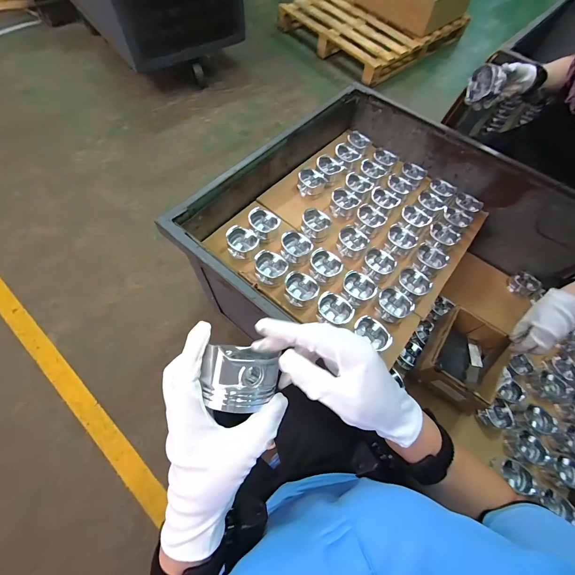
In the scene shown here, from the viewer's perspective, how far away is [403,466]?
30.1 cm

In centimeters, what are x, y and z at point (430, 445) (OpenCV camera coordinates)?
(14.4, 15.9, 28.6)

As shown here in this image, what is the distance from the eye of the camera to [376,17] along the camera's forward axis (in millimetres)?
1945

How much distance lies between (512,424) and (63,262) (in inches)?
74.99

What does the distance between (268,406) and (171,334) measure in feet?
3.429

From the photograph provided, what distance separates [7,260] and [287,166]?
1395 millimetres

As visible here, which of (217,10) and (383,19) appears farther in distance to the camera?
(383,19)

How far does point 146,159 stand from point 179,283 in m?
1.161

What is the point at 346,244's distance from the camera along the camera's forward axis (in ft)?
2.264

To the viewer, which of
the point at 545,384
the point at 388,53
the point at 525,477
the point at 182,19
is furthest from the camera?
the point at 388,53

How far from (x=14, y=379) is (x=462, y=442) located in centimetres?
160.1

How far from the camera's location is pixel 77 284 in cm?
142.5

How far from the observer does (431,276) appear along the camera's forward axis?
0.717 metres

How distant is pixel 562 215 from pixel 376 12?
204.4 cm

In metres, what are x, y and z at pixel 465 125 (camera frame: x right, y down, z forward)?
(0.703, -0.640, 1.122)

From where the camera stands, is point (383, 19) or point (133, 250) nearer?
point (133, 250)

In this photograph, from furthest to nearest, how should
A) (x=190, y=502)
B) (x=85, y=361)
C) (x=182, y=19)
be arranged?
(x=182, y=19) > (x=85, y=361) > (x=190, y=502)

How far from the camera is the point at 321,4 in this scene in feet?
6.834

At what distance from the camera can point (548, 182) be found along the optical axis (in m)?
0.729

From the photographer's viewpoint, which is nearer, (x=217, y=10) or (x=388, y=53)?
(x=217, y=10)

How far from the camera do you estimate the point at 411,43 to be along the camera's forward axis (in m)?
1.836

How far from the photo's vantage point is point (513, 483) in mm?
634

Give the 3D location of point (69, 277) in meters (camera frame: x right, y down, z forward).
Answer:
(-1.091, -0.048, 1.425)
